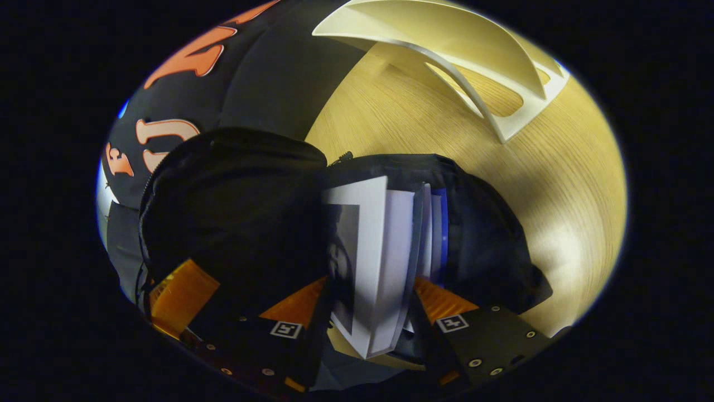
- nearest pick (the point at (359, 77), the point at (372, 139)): the point at (372, 139)
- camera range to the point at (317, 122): 20.0 inches
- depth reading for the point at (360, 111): 12.4 inches
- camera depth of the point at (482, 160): 5.3 inches
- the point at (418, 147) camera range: 7.8 inches
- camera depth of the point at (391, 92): 9.4 inches
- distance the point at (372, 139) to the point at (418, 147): 4.0 inches
